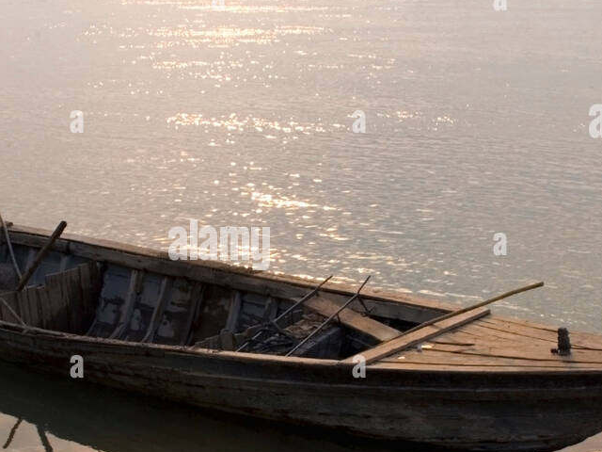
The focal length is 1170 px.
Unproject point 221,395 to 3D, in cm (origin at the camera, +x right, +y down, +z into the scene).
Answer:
(-70, 149, 1020)

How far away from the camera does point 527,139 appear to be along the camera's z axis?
2497 centimetres

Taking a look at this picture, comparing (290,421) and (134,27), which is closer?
(290,421)

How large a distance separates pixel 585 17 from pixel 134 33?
22250mm

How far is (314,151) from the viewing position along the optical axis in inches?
932

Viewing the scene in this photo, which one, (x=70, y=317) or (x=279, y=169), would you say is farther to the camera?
(x=279, y=169)

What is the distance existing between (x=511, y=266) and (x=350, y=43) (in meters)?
31.0

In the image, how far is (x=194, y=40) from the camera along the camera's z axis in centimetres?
4725

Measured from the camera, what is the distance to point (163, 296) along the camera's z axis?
12.1 meters

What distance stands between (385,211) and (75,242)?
691cm

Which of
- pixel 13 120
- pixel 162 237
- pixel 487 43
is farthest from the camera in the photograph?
pixel 487 43

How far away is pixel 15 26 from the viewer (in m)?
52.8

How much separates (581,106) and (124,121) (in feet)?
36.3

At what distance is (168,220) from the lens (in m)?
18.2

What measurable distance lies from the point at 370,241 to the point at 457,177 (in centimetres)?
490

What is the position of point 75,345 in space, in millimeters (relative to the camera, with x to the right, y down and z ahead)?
(-2113, 1114, 10851)

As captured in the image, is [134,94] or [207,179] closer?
[207,179]

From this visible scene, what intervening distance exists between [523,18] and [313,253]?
44.2 m

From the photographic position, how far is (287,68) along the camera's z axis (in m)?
38.0

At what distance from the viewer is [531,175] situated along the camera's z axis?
2150 centimetres

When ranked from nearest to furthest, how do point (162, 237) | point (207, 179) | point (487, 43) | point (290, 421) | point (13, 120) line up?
point (290, 421)
point (162, 237)
point (207, 179)
point (13, 120)
point (487, 43)

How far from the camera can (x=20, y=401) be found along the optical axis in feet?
38.5

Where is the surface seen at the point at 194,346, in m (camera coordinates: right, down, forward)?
(-1.00, 1.12, 10.92)
